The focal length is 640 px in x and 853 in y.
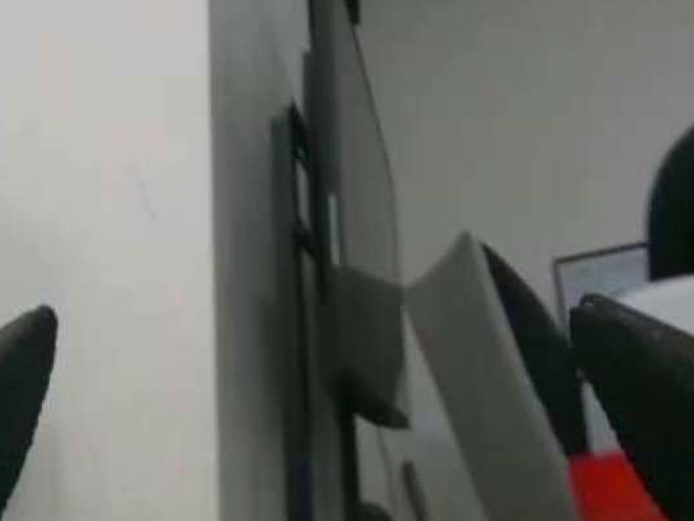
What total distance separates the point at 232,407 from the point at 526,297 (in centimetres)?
117.8

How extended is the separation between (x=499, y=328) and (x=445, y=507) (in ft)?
4.807

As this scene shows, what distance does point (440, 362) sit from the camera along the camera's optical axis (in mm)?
2188

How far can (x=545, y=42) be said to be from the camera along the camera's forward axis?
352.3cm

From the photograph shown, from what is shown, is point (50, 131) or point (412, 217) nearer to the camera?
point (50, 131)

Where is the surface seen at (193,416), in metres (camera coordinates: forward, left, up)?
(0.998, 0.248, -0.188)

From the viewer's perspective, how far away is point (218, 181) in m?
1.104

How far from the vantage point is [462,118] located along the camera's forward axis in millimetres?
3527

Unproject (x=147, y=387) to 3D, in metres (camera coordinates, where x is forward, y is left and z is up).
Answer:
(1.018, 0.331, -0.159)

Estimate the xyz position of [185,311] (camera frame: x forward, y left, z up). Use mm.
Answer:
(1033, 270, -64)

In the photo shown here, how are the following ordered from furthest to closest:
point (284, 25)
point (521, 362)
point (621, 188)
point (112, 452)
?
1. point (621, 188)
2. point (521, 362)
3. point (284, 25)
4. point (112, 452)

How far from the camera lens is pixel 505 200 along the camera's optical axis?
3.386 metres

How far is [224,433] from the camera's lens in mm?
1015

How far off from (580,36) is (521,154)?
56.8 centimetres

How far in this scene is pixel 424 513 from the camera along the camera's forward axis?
2.979m

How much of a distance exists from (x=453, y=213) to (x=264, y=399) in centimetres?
239.7

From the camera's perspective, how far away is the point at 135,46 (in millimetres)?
1149

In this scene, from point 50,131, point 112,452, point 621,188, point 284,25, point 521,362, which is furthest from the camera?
point 621,188

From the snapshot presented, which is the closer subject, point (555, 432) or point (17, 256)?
point (17, 256)

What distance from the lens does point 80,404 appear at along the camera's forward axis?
1.034 metres

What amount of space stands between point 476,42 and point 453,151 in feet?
1.616

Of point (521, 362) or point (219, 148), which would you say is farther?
point (521, 362)

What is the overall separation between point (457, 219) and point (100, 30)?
248.5 cm
